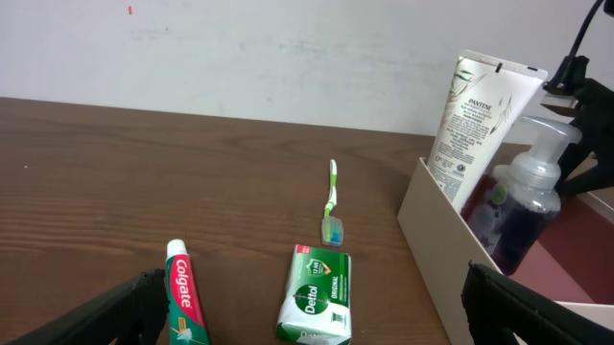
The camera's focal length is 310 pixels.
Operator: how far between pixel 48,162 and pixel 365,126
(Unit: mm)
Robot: 521 mm
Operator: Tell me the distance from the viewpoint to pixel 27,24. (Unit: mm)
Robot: 492 mm
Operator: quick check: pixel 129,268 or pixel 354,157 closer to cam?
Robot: Pixel 129,268
